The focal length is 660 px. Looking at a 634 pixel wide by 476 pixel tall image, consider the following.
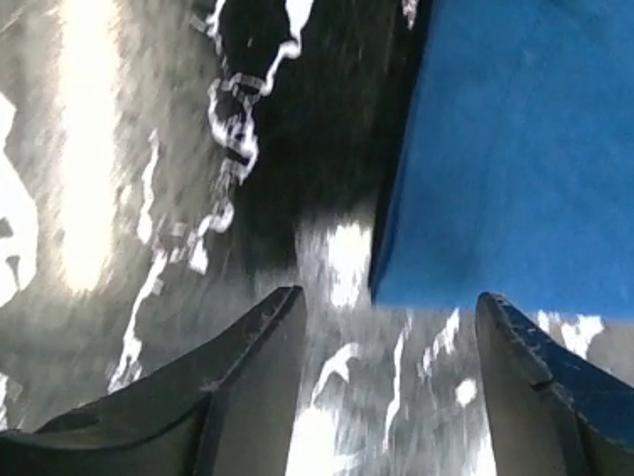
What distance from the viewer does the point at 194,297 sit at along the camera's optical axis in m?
0.16

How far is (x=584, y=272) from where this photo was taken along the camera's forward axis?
0.539 feet

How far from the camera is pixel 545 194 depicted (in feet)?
0.50

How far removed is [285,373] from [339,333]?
0.04 m

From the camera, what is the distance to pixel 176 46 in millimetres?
134

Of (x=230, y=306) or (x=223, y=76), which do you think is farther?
(x=230, y=306)

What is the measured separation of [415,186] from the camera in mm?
151

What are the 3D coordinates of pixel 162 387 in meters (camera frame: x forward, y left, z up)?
(0.092, 0.020, -0.020)

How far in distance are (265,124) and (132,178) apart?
0.102 feet

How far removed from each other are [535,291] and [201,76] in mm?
97

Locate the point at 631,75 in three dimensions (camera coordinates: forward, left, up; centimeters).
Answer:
(14.1, -7.1, 3.7)

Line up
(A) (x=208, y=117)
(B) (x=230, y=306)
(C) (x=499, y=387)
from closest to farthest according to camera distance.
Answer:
1. (C) (x=499, y=387)
2. (A) (x=208, y=117)
3. (B) (x=230, y=306)

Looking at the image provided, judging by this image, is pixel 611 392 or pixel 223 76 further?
pixel 223 76

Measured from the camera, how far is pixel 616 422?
73 millimetres

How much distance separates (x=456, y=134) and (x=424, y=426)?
89 mm

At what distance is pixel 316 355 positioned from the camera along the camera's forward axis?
0.17 meters

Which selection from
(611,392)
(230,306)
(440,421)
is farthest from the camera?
(440,421)

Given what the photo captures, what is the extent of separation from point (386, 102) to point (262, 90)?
0.03 m

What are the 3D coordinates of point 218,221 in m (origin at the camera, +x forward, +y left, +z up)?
(0.154, 0.022, 0.004)

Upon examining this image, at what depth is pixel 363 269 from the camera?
0.16m

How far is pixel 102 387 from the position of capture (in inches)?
6.82

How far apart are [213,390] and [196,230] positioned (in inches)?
2.74

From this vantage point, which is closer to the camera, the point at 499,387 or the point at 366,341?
the point at 499,387
